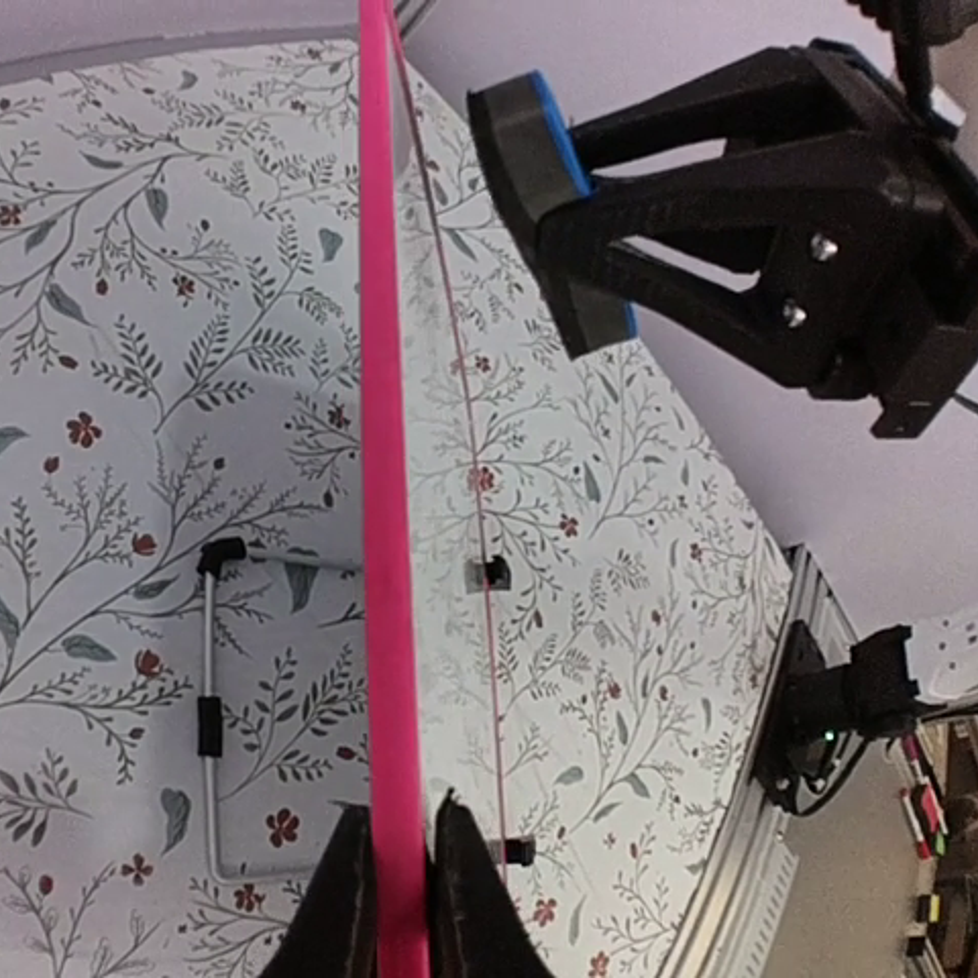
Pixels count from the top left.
**Sideways move to line up with the pink strip seen at [390, 595], please. [m] Use signs: + is right.**
-0.002

**tcp to the pink strip seen at [390, 595] along the approach axis, how far
[m]**
0.012

